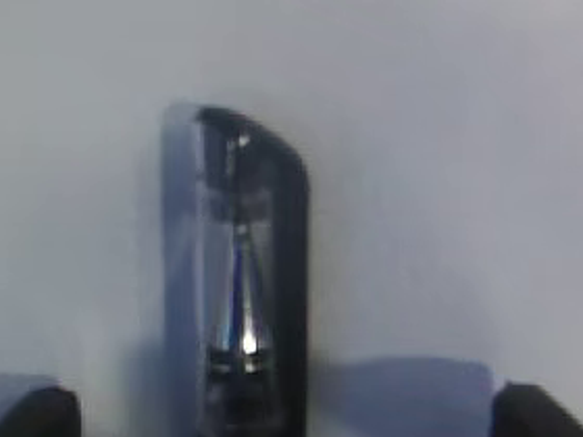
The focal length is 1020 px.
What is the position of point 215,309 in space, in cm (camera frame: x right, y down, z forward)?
(-0.8, 1.0, 11.1)

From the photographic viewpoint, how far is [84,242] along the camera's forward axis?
0.366 ft

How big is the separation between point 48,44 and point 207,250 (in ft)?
0.090

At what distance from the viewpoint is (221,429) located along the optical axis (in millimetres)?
111

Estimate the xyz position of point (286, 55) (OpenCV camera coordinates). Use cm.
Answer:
(-0.1, -1.8, 10.9)

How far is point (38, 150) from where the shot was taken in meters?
0.109

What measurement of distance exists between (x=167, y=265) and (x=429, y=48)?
37 millimetres

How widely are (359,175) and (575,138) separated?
25mm

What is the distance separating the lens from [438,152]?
0.372 feet

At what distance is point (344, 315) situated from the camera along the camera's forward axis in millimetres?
116

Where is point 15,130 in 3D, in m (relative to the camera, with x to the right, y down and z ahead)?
(-0.029, -0.009, 0.108)

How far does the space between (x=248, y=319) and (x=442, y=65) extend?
0.114ft

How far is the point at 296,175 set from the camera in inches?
4.22

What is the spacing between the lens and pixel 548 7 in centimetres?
11.1

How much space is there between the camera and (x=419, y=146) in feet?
0.371

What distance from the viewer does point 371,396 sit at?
11.9 cm

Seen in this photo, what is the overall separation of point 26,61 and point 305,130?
1.20 inches
